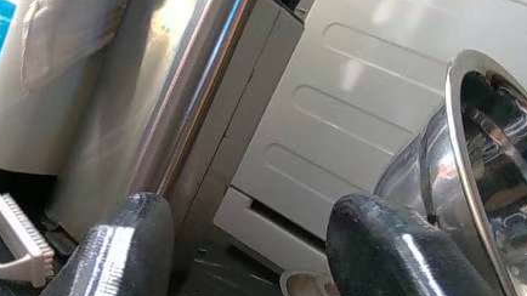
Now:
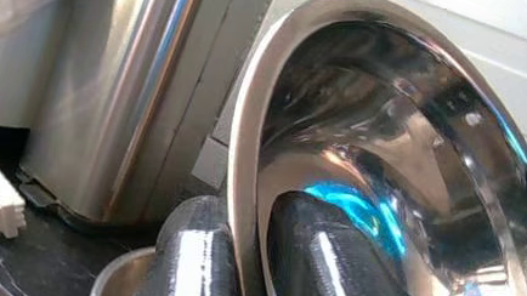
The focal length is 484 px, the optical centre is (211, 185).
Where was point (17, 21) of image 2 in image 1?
[52, 76]
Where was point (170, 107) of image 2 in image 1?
[195, 161]
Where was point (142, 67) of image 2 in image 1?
[171, 123]
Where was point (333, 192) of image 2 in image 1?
hidden
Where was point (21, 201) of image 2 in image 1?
[50, 252]
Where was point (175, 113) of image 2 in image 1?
[199, 166]
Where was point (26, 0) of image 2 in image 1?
[61, 57]
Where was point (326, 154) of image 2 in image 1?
hidden
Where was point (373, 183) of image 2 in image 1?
hidden
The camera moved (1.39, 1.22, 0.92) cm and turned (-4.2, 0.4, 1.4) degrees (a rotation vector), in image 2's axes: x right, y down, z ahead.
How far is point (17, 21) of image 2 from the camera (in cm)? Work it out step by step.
Match in image 1: (52, 76)
Lens distortion: small
Corrected for the turn = (52, 76) rotated by (4.2, -0.4, -1.4) degrees = (42, 42)
Parallax in x = 42 - 17 = 25 px
Pixels from centre = 42 - 211 = -169 px
Depth = (focal length * move right - pixels from centre * move ahead) / parallax = (484 * 1.39 - (-169) * 0.92) / 25 = (672.76 - (-155.48)) / 25 = 828.24 / 25 = 33.1 cm
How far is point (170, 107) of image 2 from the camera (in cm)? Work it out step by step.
Match in image 1: (195, 161)
Lens distortion: small
Corrected for the turn = (195, 161) rotated by (4.2, -0.4, -1.4) degrees = (190, 126)
Parallax in x = 190 - 170 = 20 px
Pixels from centre = 190 - 211 = -21 px
Depth = (focal length * move right - pixels from centre * move ahead) / parallax = (484 * 1.39 - (-21) * 0.92) / 20 = (672.76 - (-19.32)) / 20 = 692.08 / 20 = 34.6 cm
